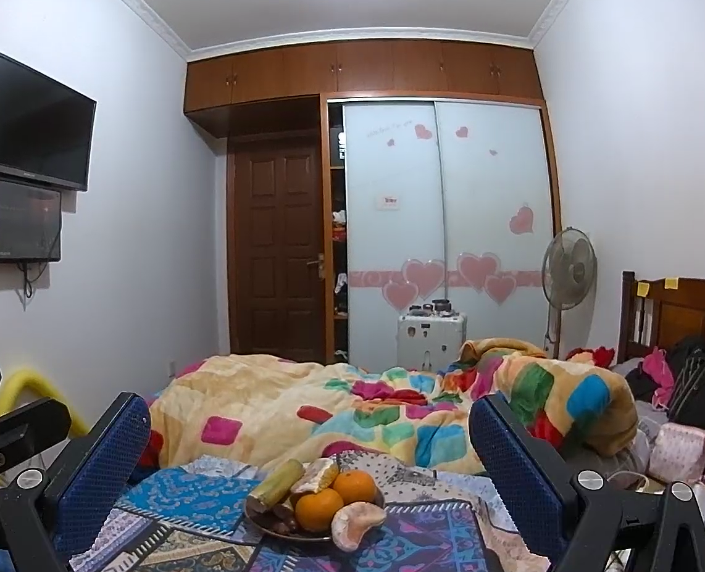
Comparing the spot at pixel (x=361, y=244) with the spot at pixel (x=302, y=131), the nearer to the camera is the spot at pixel (x=361, y=244).
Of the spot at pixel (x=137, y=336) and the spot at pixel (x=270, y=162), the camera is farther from the spot at pixel (x=270, y=162).
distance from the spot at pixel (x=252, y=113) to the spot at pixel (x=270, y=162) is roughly 0.52 m
